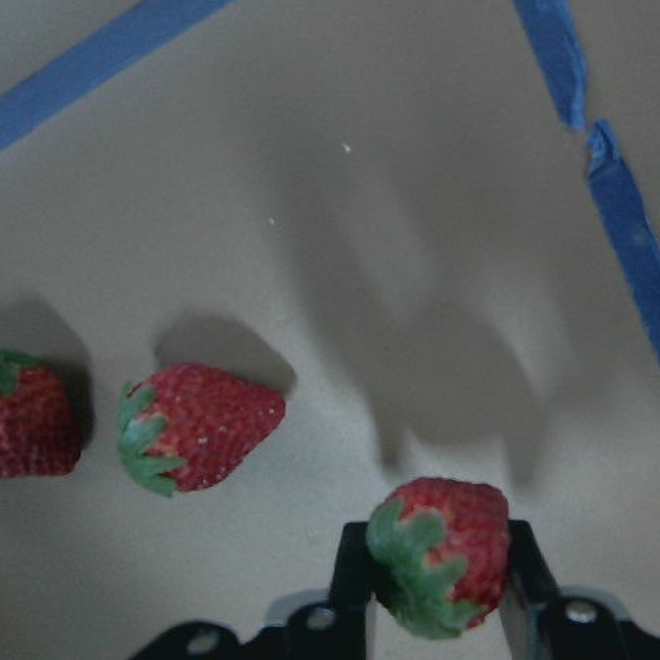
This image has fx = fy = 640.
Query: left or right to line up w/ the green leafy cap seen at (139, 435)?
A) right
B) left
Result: B
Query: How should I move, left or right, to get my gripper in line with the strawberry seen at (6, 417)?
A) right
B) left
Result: B
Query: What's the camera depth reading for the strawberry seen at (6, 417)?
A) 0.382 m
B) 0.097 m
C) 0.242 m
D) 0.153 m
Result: D
